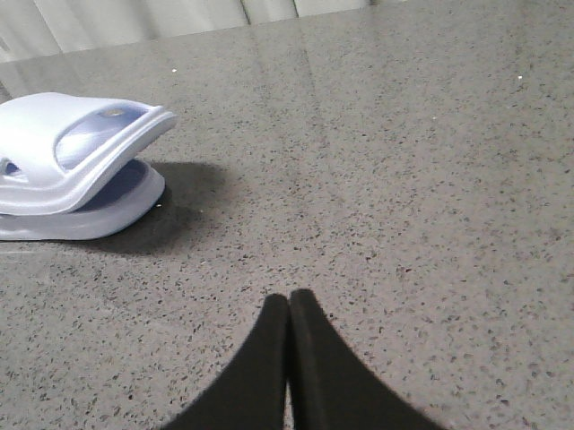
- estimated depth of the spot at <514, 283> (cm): 20.6
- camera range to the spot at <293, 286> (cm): 24.0
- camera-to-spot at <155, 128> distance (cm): 26.8
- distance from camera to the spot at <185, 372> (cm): 21.7
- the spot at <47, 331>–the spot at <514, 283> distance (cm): 25.9
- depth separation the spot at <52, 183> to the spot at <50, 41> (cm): 52.7
